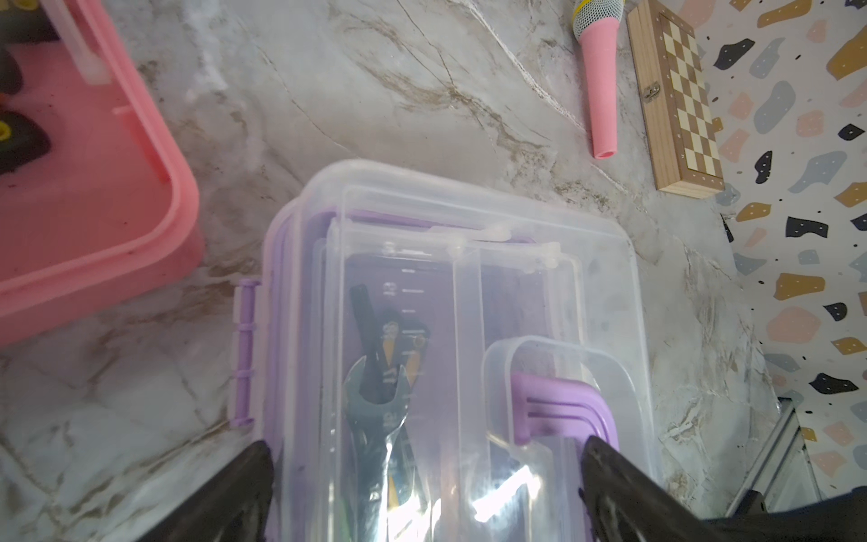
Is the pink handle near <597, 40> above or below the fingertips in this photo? Above
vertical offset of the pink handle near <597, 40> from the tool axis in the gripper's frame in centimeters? Up by 15.8 cm
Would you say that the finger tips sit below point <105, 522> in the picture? No
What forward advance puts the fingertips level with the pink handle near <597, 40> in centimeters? 33.9 cm
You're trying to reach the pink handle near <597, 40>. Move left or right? Right
